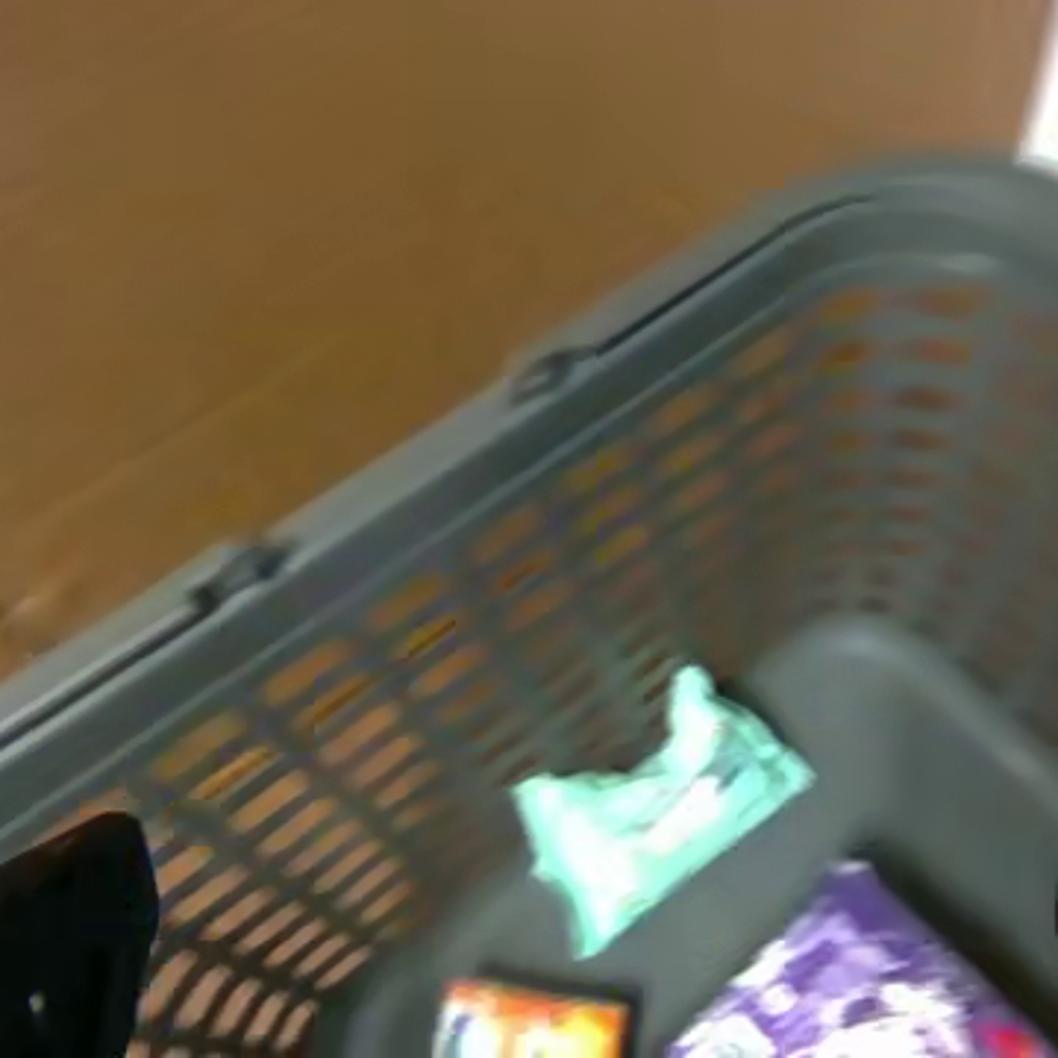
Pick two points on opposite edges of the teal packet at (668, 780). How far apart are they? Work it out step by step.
Real size ≈ 11.5 cm
Edge pixels: (544, 880), (751, 715)
Size in the image = sqrt((751 - 544)^2 + (880 - 715)^2) = 265 px
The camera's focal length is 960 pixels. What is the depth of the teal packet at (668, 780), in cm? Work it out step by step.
Distance = focal length * real size / size in the image = 960 * 11.5 / 265 = 41.7 cm
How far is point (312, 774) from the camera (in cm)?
30.5
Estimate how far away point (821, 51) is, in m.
0.42
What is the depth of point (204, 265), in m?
0.32
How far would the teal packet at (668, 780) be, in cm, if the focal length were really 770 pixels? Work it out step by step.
Distance = focal length * real size / size in the image = 770 * 11.5 / 265 = 33.4 cm
